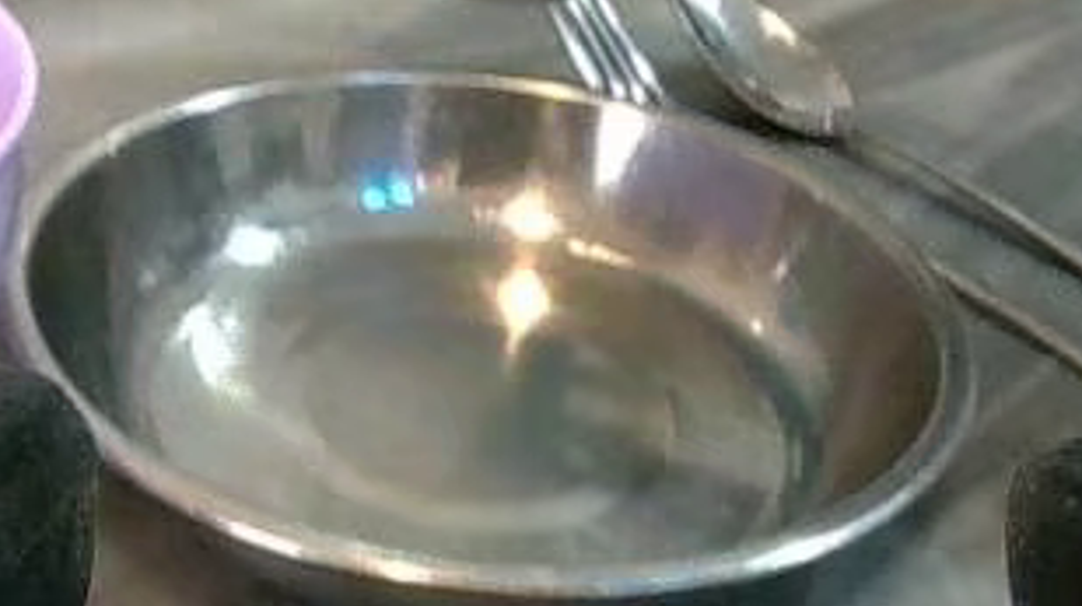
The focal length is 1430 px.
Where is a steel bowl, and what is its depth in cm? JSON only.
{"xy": [491, 334], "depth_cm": 27.0}
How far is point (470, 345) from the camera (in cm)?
26.8
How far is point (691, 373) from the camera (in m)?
0.265
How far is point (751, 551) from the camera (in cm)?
18.6
